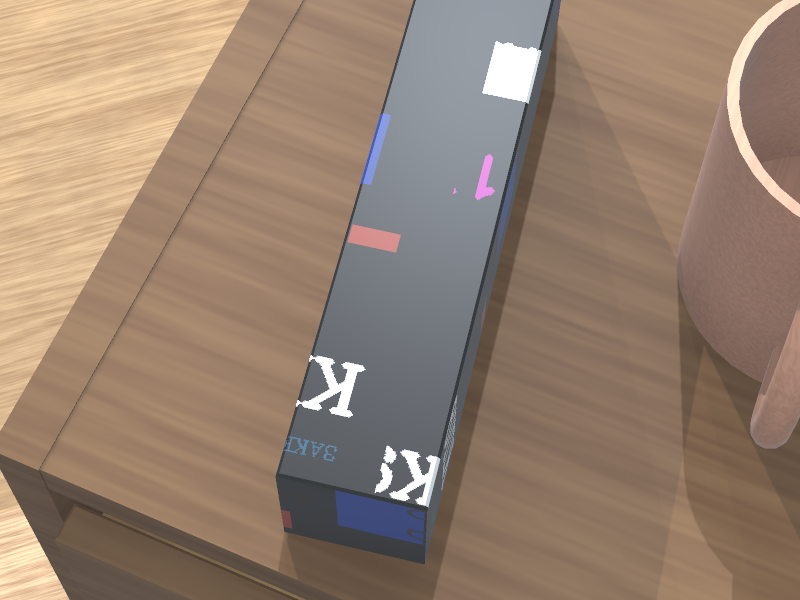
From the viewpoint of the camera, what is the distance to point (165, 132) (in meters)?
2.239

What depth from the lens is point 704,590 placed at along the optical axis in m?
0.487

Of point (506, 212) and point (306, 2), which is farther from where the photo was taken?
point (306, 2)

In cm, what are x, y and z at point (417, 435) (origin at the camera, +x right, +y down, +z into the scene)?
(0.4, 3.4, 46.0)

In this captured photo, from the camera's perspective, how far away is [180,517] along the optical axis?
1.626ft

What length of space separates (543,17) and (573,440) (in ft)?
0.393

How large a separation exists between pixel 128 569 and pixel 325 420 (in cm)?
8.5

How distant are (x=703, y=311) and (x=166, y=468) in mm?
156

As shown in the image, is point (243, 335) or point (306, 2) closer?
point (243, 335)

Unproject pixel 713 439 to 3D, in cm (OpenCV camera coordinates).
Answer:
(8.7, 3.9, 50.6)

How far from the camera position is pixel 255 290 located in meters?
0.526

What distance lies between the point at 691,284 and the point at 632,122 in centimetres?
6.4

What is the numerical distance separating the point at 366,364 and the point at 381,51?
0.133m

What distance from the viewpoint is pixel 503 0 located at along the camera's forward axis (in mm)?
519

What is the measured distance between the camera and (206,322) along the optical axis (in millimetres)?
522

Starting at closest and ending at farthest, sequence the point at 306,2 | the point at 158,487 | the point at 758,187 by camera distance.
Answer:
the point at 758,187
the point at 158,487
the point at 306,2

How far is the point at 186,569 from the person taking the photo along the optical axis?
0.507m

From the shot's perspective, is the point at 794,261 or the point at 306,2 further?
the point at 306,2

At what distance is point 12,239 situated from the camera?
7.126 ft

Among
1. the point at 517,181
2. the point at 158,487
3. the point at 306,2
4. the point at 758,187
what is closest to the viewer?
the point at 758,187

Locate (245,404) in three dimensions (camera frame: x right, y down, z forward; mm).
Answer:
(-43, 29, 511)

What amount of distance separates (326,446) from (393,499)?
0.022 metres

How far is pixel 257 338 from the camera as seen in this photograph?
0.520 m
